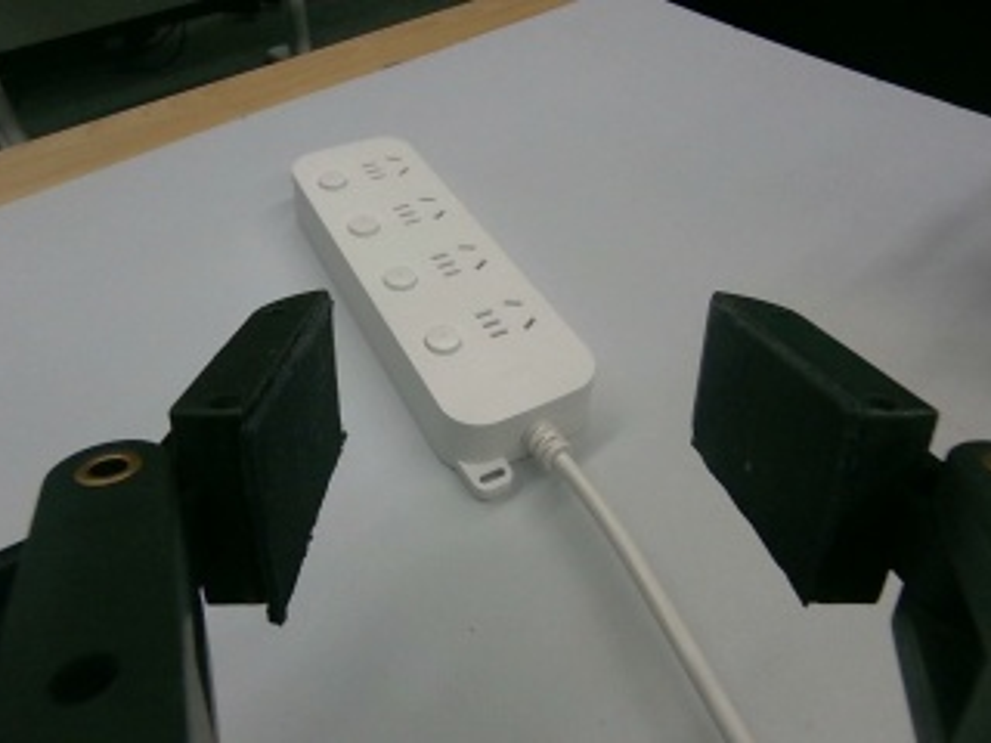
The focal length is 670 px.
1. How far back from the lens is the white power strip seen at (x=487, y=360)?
26.7 centimetres or so.
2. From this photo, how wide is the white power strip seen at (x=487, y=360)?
Roughly 7.5 centimetres.
